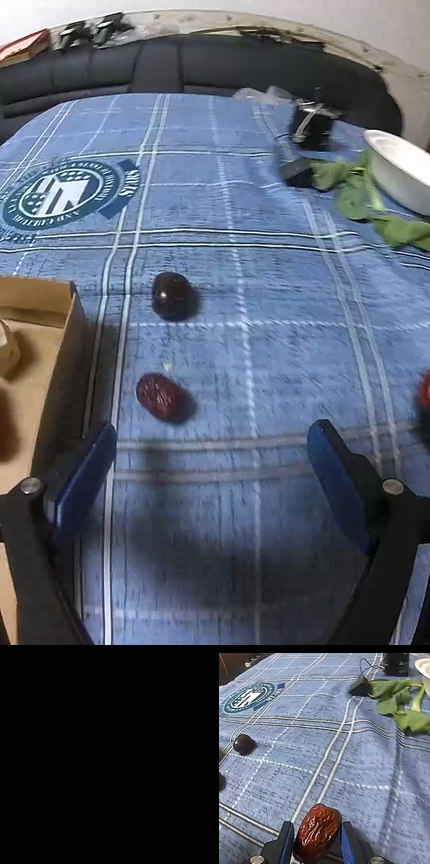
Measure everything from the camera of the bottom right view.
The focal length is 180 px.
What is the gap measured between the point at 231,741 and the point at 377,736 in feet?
0.67

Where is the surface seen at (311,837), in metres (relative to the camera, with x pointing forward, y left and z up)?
(0.102, 0.008, -0.048)

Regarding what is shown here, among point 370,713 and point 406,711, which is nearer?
point 406,711

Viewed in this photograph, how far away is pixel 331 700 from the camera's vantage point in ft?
0.90

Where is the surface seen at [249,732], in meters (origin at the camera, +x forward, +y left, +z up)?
(0.246, 0.108, 0.040)

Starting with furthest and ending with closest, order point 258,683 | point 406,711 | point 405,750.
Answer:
point 258,683
point 406,711
point 405,750

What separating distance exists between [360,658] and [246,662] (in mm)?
1395

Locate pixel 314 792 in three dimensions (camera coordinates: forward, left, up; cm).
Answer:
(16.5, 0.9, -3.1)

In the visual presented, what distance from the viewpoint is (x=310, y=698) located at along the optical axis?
0.28 meters

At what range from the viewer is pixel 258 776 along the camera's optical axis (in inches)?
7.48

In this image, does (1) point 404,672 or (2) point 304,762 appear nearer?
(2) point 304,762

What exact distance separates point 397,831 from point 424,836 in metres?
0.02

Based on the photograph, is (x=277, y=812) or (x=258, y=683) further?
(x=258, y=683)

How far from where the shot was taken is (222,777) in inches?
7.79

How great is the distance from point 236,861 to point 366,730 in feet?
0.65

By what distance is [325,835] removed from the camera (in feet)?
0.34

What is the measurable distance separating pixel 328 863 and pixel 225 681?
165.1cm

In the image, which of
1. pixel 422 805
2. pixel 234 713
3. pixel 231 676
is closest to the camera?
pixel 422 805

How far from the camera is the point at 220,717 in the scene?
0.31 meters

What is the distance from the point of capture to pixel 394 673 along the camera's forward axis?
0.31 m

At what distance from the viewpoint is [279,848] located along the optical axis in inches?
3.18

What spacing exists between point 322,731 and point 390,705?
103 millimetres

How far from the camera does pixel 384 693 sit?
25.9cm
